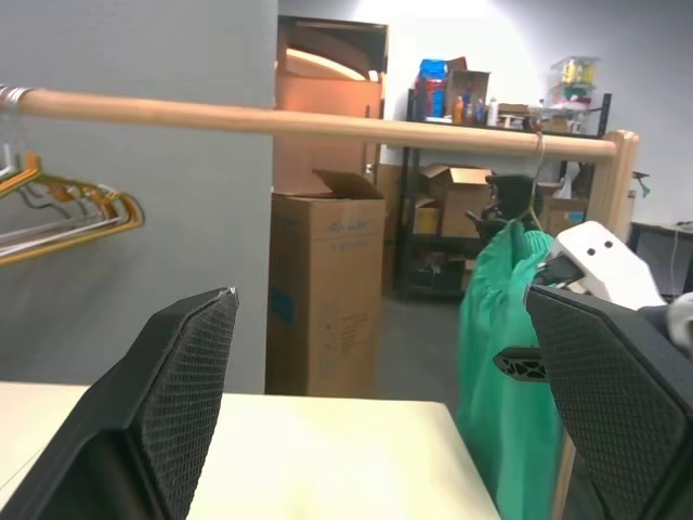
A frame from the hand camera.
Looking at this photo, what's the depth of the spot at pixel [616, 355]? 7.0 cm
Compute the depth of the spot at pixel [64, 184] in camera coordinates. 50.3 cm
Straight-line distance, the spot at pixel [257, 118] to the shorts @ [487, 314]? 33.8 cm
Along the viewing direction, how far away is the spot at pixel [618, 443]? 7.0 cm
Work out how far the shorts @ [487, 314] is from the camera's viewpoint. 44.2 cm
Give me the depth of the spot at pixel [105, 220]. 57.1 cm
